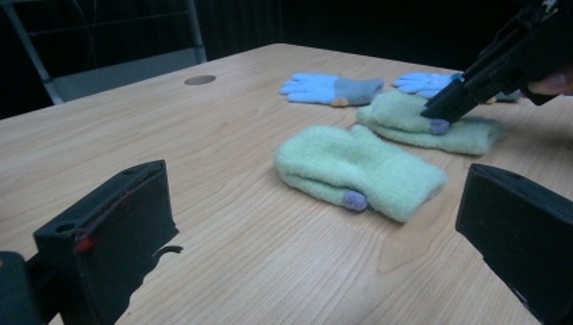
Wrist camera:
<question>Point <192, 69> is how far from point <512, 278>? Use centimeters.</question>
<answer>53.9</answer>
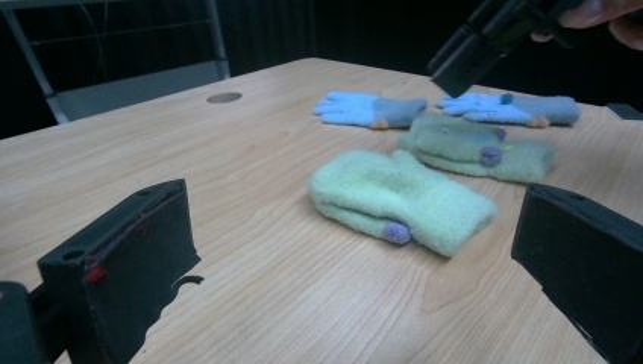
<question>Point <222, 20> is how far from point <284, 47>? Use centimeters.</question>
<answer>38.7</answer>
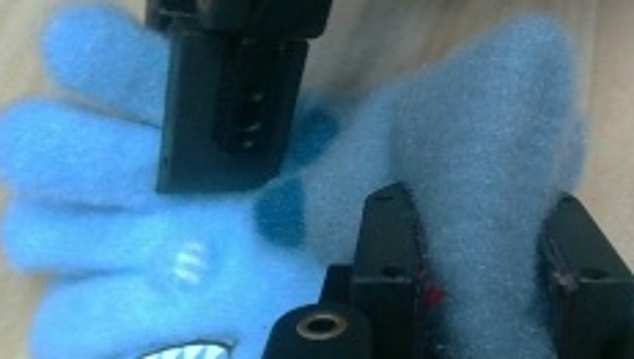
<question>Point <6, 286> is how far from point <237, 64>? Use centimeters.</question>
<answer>10.1</answer>
